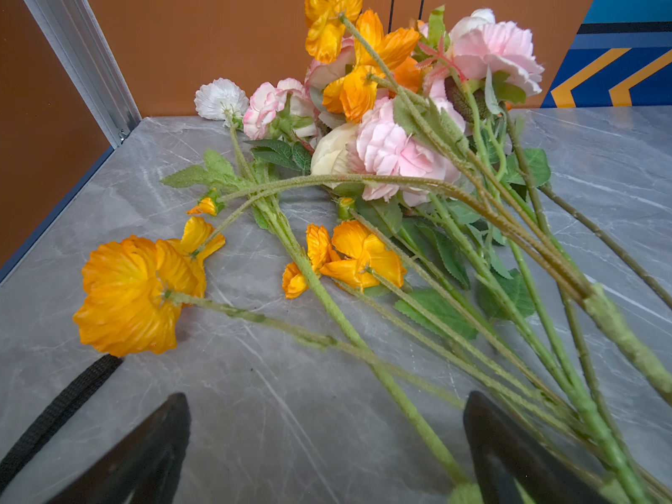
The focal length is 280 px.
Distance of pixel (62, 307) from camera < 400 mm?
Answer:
yes
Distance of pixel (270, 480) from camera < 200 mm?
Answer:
yes
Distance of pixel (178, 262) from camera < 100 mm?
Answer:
no
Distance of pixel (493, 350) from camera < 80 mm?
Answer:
no
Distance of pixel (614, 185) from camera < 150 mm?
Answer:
no
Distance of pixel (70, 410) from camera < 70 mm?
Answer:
no
